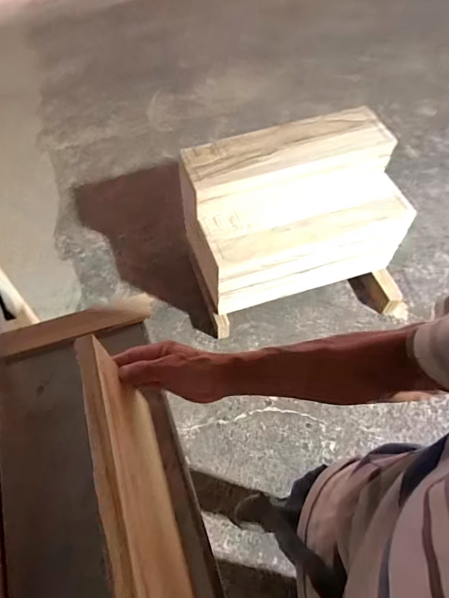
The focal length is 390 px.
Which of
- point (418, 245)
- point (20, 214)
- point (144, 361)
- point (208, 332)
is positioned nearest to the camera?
point (144, 361)

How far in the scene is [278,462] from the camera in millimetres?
1244

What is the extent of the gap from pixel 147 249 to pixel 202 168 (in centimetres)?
57.6

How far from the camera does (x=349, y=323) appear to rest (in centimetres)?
152.2

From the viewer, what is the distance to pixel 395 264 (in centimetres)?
164.0

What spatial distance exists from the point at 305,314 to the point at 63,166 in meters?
1.344

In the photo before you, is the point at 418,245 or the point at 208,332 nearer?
the point at 208,332

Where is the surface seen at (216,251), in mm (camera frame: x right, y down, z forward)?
(-27, -144, 1246)

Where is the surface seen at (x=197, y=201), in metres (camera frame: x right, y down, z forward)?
(-0.088, -0.300, 1.260)

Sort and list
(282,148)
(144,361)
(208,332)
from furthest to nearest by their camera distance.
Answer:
(208,332), (282,148), (144,361)

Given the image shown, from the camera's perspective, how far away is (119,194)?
1766 millimetres

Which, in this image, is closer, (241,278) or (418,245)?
(241,278)

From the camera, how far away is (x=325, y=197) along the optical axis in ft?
4.405

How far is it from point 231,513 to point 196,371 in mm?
971

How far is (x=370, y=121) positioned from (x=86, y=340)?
1.277 meters

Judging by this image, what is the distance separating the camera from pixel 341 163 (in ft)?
4.283

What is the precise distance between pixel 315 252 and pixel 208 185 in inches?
15.77

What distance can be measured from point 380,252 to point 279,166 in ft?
1.567

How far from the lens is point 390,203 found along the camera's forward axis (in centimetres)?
132.9

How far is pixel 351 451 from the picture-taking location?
1.268 metres

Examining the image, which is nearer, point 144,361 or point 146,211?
point 144,361

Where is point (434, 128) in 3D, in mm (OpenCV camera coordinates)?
(951, -766, 1949)

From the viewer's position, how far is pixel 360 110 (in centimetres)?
133.8
